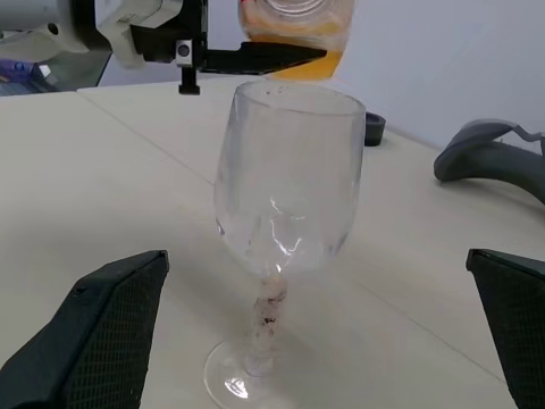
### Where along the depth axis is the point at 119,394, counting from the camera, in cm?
about 7.3 cm

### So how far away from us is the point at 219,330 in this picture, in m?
about 0.296 m

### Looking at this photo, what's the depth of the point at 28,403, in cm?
about 5.5 cm

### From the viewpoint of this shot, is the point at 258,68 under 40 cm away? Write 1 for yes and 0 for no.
1

